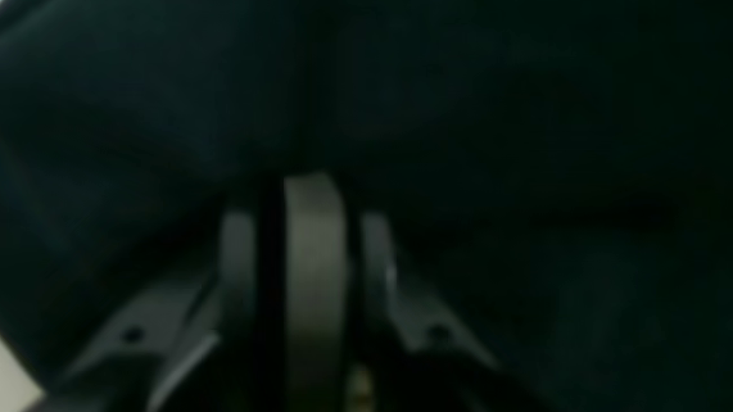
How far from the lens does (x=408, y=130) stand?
0.392 ft

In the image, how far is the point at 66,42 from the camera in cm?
10.2

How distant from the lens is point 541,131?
126 millimetres

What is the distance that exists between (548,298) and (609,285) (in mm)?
12

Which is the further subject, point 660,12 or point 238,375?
point 660,12

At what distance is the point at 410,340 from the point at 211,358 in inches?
0.97

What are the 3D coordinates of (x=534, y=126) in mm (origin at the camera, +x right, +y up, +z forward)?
(29, 13, 125)

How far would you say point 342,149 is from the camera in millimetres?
117

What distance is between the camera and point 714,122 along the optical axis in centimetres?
13.6

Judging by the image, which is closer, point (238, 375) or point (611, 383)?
point (238, 375)

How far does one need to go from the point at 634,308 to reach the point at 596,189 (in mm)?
24

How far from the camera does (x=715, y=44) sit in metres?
0.136

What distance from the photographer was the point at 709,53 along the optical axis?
0.444ft

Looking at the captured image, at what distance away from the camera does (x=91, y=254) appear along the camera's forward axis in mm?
107

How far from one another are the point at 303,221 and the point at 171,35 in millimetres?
36

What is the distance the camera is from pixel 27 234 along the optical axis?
10.4 cm

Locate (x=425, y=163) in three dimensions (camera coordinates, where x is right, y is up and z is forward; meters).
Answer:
(0.010, 0.007, 0.121)

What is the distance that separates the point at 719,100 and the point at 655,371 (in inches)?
2.03

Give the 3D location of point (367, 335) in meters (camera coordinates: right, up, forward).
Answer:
(0.000, -0.018, 0.094)
